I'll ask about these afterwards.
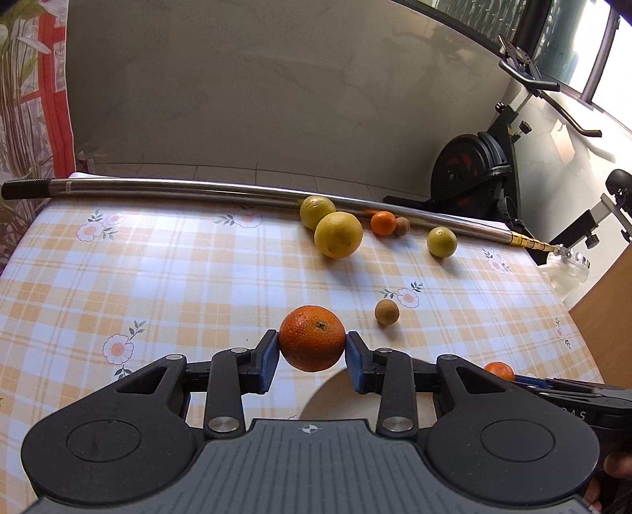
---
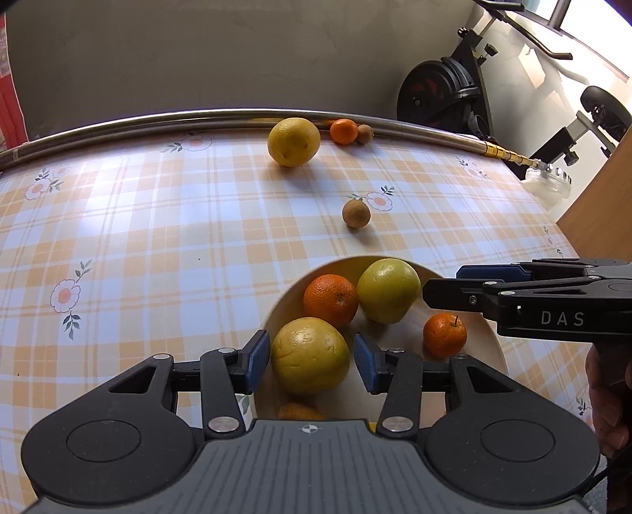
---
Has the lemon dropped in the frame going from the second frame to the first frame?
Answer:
yes
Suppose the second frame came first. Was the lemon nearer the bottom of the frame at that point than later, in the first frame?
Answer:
no
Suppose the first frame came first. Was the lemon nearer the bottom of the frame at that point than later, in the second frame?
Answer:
yes
